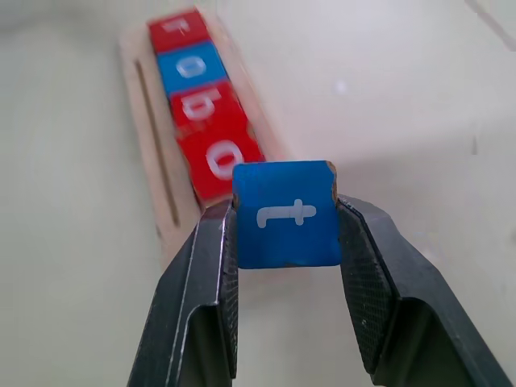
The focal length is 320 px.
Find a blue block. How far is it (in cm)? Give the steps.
Position in the image: (287, 218)
Endpoints: (283, 162), (289, 265)
Size in pixels = √((289 − 283)² + (265 − 162)²) = 103 px
Physical size ≈ 3.2 cm
Distance = focal length × physical size / size in pixels = 320 × 3.2 / 103 = 9.9 cm
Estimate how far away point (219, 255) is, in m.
0.07
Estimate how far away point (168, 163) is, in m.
0.14
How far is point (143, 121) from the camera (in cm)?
15.7
